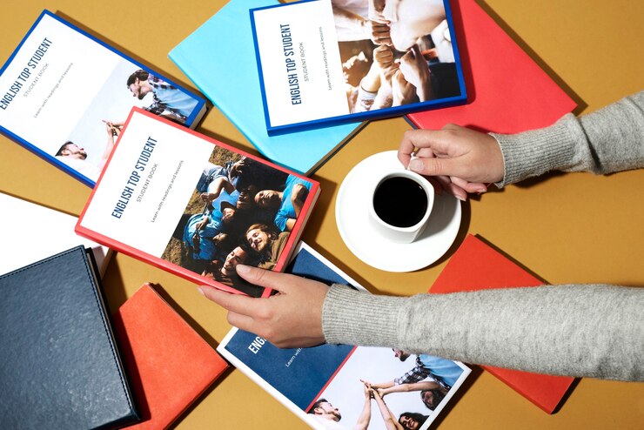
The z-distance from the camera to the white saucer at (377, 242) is 90.9cm.
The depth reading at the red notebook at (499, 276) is 91.0cm.
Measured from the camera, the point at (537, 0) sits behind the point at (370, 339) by 14.4cm.
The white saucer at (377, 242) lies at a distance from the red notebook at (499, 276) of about 14.2cm.
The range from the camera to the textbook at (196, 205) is 89.1cm.
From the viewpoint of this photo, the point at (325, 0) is 95.5cm away.
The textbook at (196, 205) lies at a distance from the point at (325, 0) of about 28.6cm.
